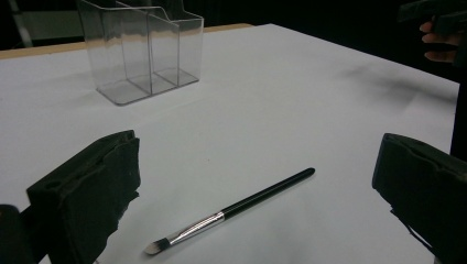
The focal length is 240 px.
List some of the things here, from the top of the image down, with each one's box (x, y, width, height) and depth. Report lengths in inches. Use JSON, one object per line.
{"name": "clear plastic organizer", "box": [77, 0, 127, 106], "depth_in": 10.0}
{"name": "black makeup brush", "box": [144, 168, 171, 87], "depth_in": 5.6}

